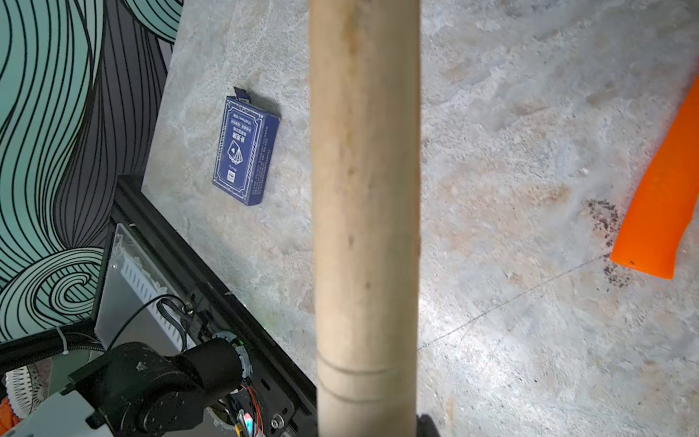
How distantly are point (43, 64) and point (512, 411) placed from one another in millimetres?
574

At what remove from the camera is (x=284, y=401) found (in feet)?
1.21

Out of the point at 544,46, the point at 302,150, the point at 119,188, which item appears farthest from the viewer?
the point at 119,188

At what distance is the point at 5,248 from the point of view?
471 millimetres

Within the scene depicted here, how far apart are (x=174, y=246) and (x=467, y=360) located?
0.40 metres

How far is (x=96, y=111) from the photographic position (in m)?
0.46

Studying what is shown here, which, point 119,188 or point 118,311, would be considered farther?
point 118,311

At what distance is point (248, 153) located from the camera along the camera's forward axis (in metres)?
0.35

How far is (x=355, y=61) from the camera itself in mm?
56

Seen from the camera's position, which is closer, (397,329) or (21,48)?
(397,329)

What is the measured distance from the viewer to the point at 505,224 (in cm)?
24.5

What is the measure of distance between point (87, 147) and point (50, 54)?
11.2 centimetres

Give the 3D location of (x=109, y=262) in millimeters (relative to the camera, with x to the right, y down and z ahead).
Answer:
(-390, 68, 564)

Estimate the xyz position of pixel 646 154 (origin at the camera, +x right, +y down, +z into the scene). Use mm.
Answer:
(182, -36, 202)

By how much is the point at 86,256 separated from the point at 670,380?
72.3cm

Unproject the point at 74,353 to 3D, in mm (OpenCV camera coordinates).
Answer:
(-481, 223, 601)

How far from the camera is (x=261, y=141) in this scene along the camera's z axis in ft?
1.13

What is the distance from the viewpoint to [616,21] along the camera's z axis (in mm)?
206

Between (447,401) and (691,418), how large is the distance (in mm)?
159

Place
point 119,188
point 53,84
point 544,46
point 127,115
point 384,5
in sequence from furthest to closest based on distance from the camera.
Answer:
point 119,188 > point 127,115 > point 53,84 > point 544,46 > point 384,5

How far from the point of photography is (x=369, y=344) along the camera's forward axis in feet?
0.20

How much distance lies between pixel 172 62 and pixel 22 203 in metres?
0.26
